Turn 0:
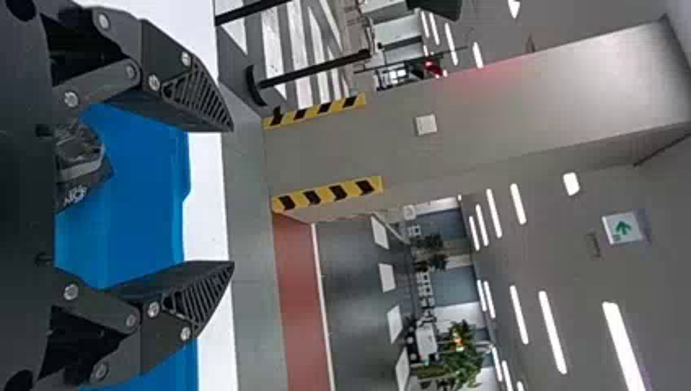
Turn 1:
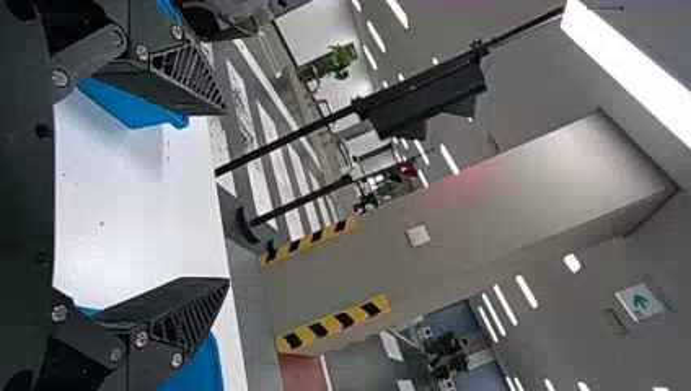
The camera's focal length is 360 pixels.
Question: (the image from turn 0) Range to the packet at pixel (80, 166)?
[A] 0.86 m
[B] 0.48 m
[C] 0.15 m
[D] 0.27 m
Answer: D

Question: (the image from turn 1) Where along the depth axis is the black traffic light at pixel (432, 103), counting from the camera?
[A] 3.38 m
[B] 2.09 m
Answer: B

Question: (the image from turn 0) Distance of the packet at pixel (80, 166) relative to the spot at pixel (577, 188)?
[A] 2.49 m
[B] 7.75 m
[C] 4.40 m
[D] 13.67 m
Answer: C

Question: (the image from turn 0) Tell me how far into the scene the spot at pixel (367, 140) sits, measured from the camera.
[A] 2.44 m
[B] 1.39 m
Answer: A

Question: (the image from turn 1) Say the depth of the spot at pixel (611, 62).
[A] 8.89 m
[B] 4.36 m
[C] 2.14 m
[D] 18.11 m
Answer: C

